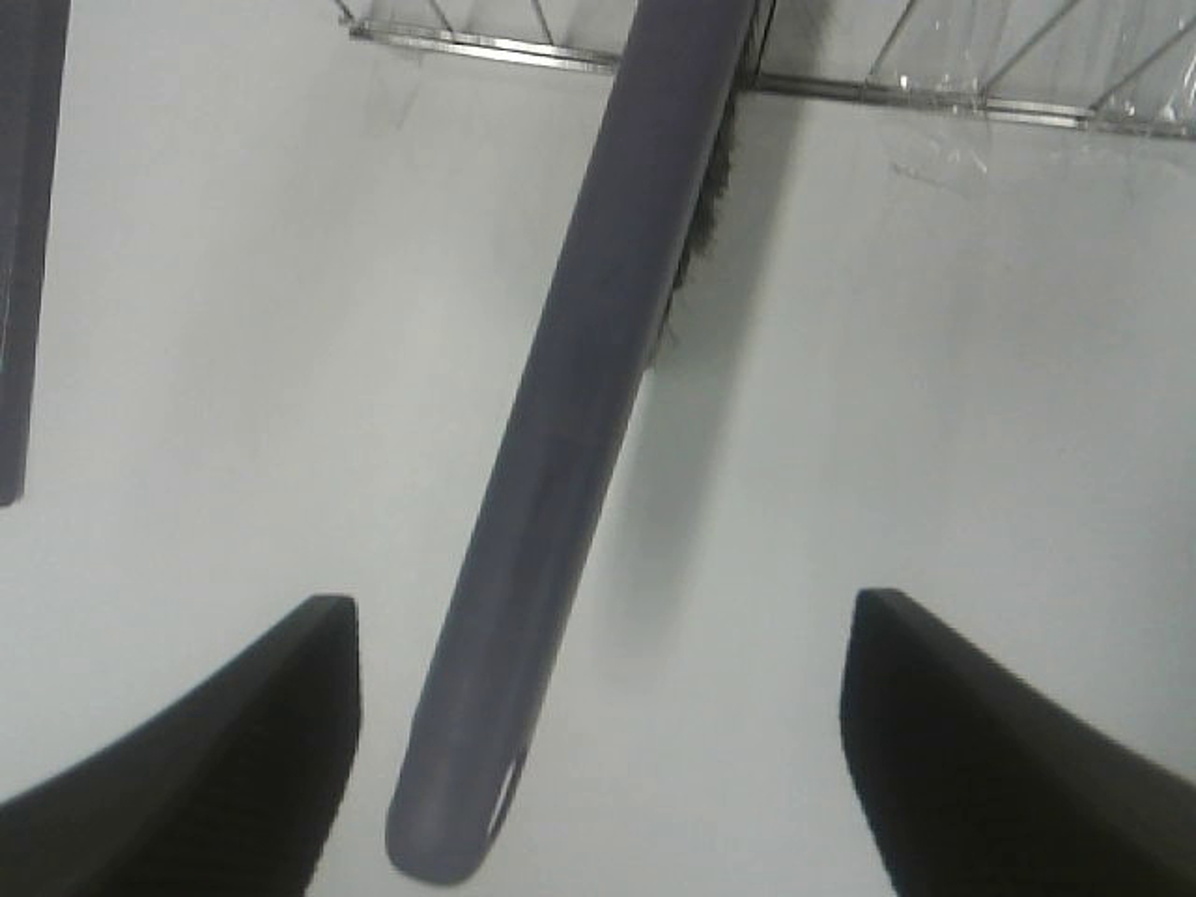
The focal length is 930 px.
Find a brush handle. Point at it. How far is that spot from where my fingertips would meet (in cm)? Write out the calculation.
Where the fingertips would meet: at (599, 659), depth ~ 12.0 cm
Brush handle: at (612, 281), depth ~ 21.4 cm
Forward = object depth - fingertip depth = 21.4 - 12.0 = 9.4 cm
Right of the fingertips ~ 0.3 cm
Down from the fingertips ~ -6.2 cm
Total distance = sqrt(forward**2 + right**2 + down**2) = sqrt(9.4**2 + 0.3**2 + (-6.2)**2) = 11.3 cm
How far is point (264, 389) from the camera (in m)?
0.361
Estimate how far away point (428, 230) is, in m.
0.351
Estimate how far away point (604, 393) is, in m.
0.211
